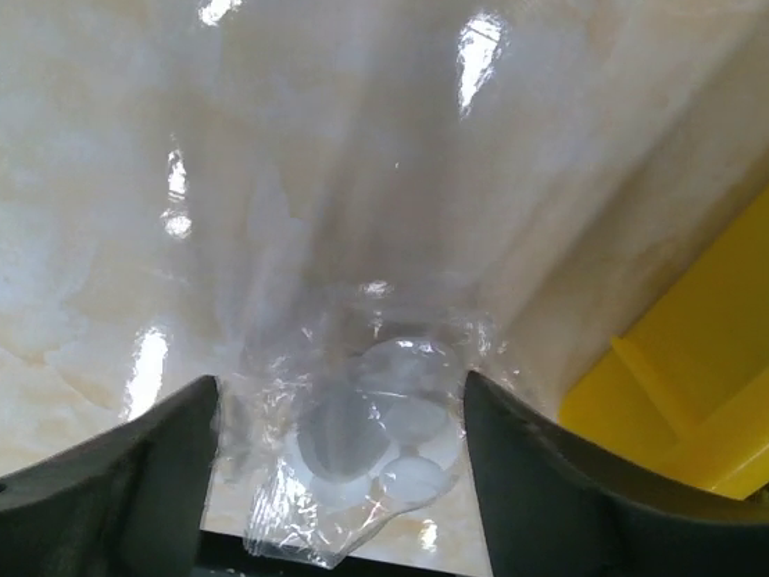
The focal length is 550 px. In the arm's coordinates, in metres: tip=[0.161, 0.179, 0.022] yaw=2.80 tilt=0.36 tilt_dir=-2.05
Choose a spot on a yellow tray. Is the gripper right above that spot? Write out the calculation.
Yellow tray: at (694, 395)
Spot straight below the gripper: (341, 356)
Error right in the picture ≈ 0.084 m
Error up in the picture ≈ 0.011 m (as if seen from straight overhead; perspective puts the point's pixel below the landing spot)
Picture right, in the arm's axes = (cos(yaw), sin(yaw)) = (cos(2.80), sin(2.80)) = (-0.942, 0.335)
Picture up, in the arm's axes = (-sin(yaw), cos(yaw)) = (-0.335, -0.942)
Move = error right × picture right + error up × picture up = 0.084 × (-0.942, 0.335) + 0.011 × (-0.335, -0.942) = (-0.083, 0.018) m
New position = tip + move = (0.161, 0.179) + (-0.083, 0.018) = (0.078, 0.197) m
Length of the move = √((-0.083)² + 0.018²) = 0.085 m
Lined up (within 0.02 m)? 0.085 ≥ 0.02, so no
